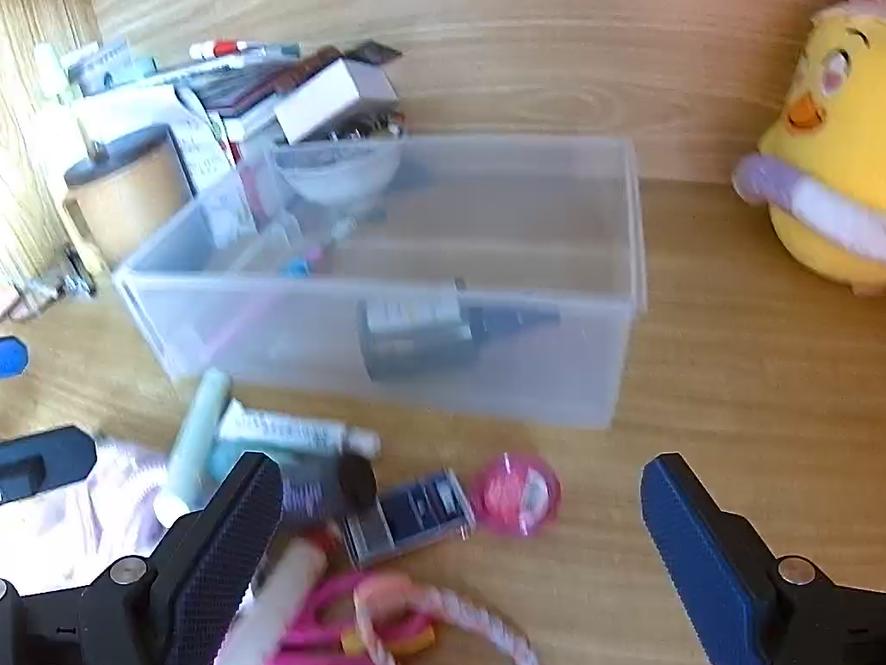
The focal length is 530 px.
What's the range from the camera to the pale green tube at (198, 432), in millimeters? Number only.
226
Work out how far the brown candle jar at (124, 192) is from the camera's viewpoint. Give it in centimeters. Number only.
30.7
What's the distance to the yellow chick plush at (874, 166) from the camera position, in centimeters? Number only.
20.1
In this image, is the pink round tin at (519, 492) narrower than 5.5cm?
Yes.
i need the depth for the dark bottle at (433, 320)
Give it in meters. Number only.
0.206
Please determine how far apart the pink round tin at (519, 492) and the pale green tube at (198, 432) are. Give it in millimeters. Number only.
150
